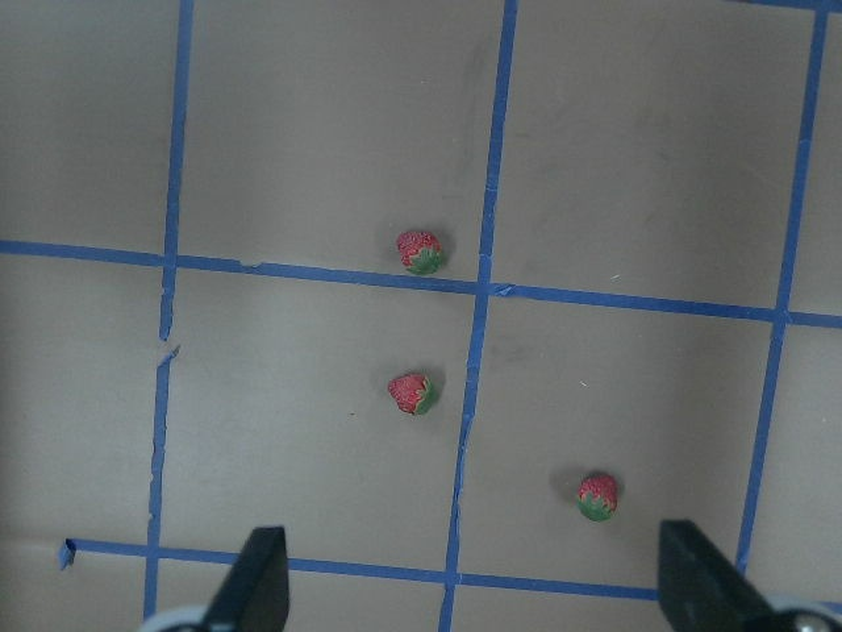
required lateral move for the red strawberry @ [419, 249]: Left
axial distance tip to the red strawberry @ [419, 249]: 29.2 centimetres
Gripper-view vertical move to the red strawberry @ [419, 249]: Up
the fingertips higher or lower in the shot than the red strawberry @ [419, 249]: Lower
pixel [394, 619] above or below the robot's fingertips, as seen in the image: Below
